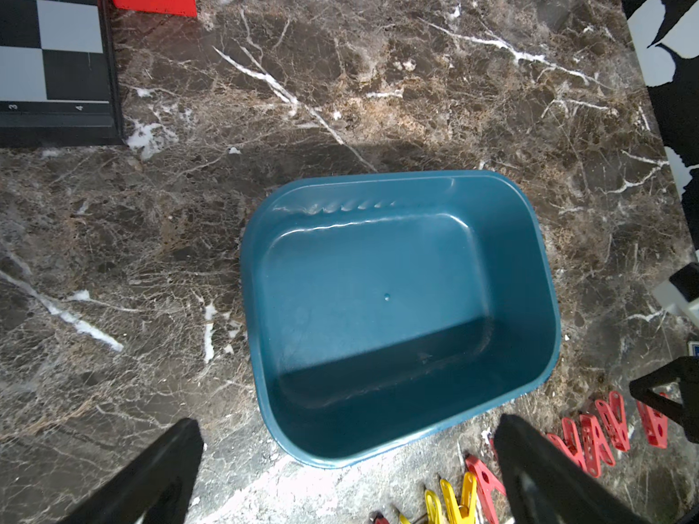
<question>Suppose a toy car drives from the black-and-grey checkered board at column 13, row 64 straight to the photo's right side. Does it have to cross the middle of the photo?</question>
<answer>yes</answer>
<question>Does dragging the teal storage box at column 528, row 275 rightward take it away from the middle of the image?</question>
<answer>yes</answer>
